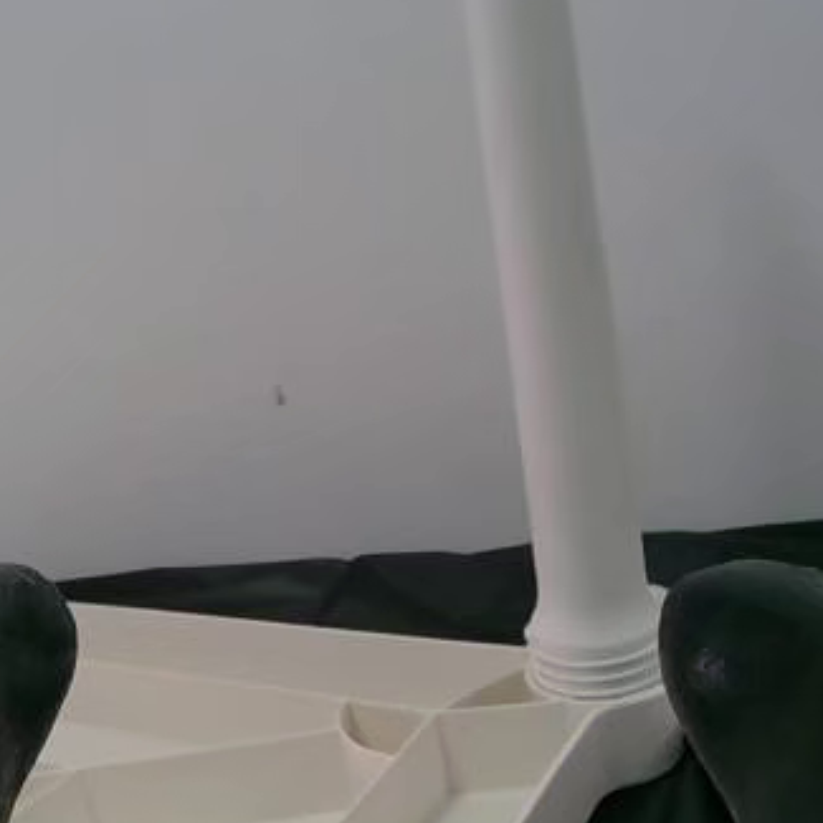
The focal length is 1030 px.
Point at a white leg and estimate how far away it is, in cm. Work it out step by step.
Pixel: (591, 634)
Opposite edges: (504, 311), (610, 301)
Size in pixels = √((610 − 504)² + (311 − 301)²) = 106 px
True size ≈ 3.2 cm
Distance from the camera = focal length × true size ÷ size in pixels = 1030 × 3.2 ÷ 106 = 31.1 cm
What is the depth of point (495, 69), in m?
0.296
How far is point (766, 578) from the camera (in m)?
0.091
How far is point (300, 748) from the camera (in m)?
0.344
